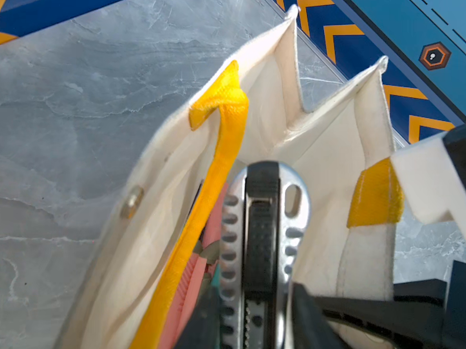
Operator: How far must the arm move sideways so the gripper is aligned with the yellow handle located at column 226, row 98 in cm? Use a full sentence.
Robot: Centering the tool tip on the yellow handle located at column 226, row 98 calls for a sideways translation of 1.3 cm to the left.
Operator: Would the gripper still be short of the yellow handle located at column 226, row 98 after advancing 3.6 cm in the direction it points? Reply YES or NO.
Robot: YES.
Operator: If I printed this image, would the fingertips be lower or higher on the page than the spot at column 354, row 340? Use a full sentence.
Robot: In the image, the fingertips appear higher than the spot at column 354, row 340.
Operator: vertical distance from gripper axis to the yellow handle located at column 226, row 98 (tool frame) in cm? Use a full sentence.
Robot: The up/down offset of the yellow handle located at column 226, row 98 from the tool axis, in the gripper's own frame, is 5.5 cm up.
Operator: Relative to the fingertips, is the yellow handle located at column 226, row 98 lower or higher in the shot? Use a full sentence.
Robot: The yellow handle located at column 226, row 98 is higher in the shot.
